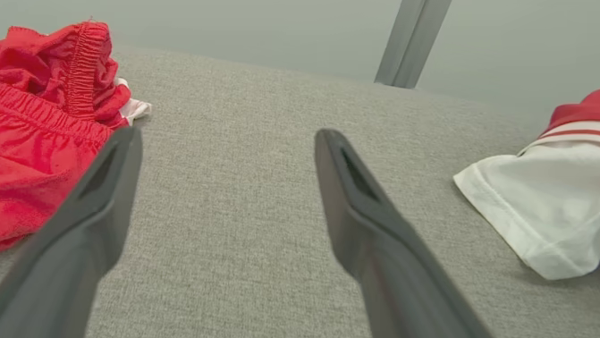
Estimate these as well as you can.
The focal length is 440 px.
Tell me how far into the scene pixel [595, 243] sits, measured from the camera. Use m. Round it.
Depth: 0.27 metres.

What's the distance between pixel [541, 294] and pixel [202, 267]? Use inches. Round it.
Roughly 7 inches.

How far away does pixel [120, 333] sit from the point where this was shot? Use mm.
That's 195 millimetres.

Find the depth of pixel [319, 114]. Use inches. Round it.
Its depth is about 15 inches.

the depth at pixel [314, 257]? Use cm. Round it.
That's 26 centimetres.

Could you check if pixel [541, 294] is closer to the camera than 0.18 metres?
No.

